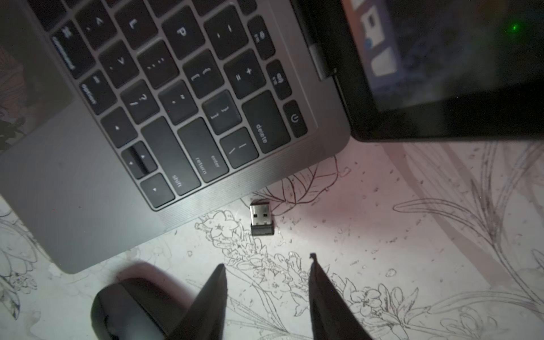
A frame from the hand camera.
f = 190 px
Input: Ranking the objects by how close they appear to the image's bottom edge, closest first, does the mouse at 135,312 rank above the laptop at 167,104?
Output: yes
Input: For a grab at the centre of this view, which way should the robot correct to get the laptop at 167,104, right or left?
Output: left
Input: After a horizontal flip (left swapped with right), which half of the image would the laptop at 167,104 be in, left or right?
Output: right
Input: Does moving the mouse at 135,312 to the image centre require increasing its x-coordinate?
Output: yes
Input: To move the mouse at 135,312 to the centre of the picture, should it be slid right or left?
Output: right
